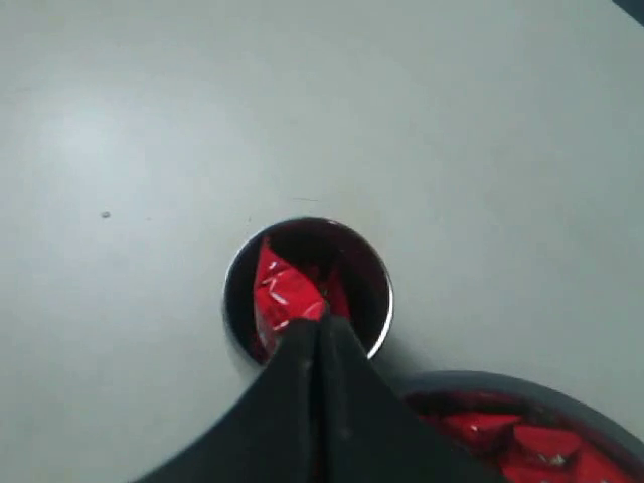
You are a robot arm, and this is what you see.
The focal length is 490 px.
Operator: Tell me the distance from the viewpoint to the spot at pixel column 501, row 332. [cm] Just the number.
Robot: 26.9
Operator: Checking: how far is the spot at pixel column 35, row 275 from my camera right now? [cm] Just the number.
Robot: 26.7
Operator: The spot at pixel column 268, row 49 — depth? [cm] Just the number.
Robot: 34.2
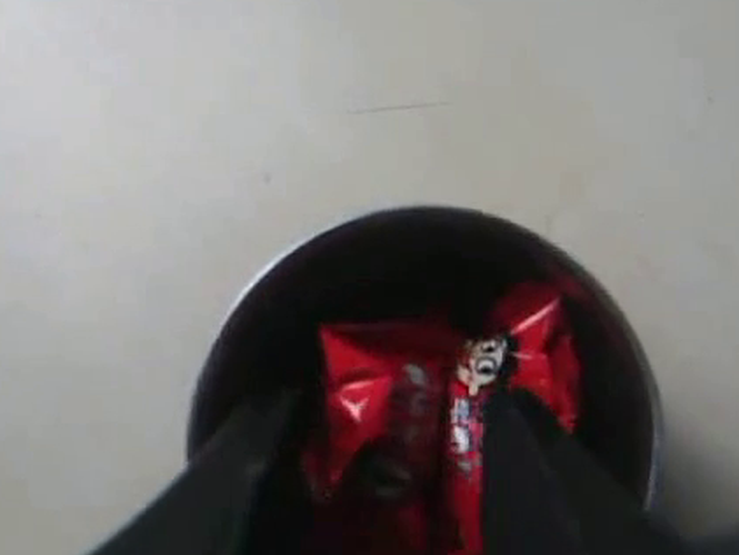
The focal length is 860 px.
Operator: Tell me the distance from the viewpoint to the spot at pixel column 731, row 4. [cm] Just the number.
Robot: 21.2
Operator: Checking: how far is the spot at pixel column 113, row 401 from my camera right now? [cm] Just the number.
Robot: 20.5
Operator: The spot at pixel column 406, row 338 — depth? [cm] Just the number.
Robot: 14.1
